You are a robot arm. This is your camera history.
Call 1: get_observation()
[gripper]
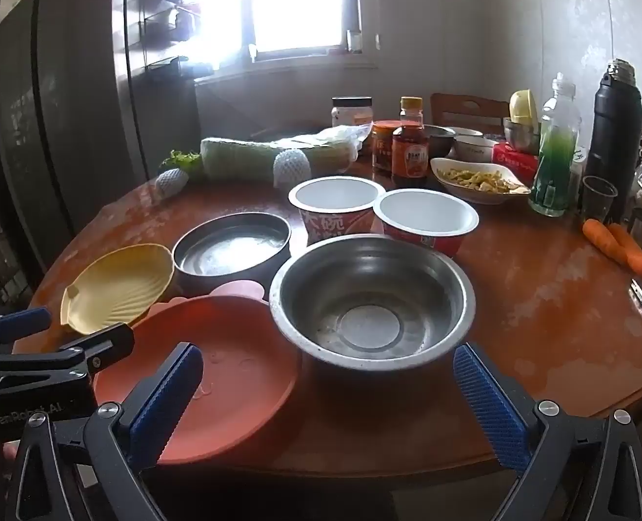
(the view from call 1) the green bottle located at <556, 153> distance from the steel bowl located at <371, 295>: 36.7 cm.
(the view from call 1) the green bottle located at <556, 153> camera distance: 32.6 cm.
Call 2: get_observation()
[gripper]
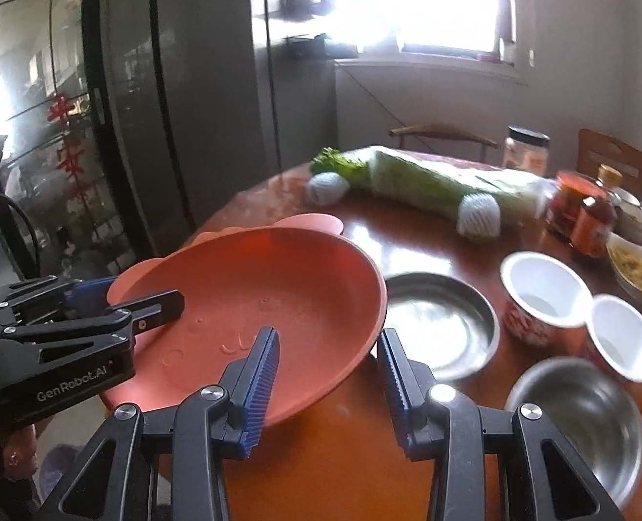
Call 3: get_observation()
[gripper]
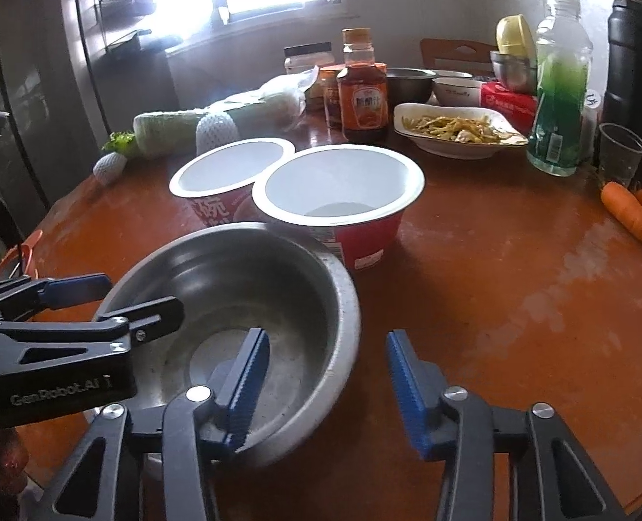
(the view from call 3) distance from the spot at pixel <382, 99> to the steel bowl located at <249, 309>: 29.6 cm.
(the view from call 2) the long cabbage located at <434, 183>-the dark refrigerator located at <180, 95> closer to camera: The long cabbage.
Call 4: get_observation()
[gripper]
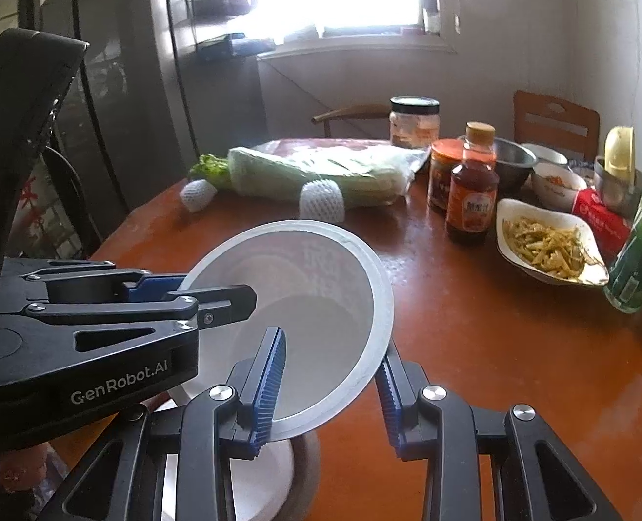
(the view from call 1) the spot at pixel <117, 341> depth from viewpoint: 13.0 cm.
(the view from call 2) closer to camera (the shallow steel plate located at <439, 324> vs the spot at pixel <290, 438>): The spot at pixel <290, 438>.
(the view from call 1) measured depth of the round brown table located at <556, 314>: 21.7 cm.
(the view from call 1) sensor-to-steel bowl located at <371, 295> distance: 26.0 cm.
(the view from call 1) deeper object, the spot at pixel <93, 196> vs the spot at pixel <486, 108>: The spot at pixel <486, 108>.
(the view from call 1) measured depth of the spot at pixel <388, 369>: 15.1 cm.
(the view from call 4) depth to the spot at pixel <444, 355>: 24.5 cm.
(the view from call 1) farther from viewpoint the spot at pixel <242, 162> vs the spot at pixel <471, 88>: The spot at pixel <471, 88>.
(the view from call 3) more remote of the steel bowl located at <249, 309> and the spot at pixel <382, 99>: The spot at pixel <382, 99>.
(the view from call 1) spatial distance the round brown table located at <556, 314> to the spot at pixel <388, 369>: 19.8 cm.
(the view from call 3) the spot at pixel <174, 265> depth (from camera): 17.0 cm.
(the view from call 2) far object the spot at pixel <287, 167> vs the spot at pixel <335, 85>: The spot at pixel <335, 85>.
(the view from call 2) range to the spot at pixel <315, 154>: 125.9 cm.
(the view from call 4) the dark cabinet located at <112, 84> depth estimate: 76.3 cm.
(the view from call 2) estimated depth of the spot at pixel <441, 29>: 102.3 cm.
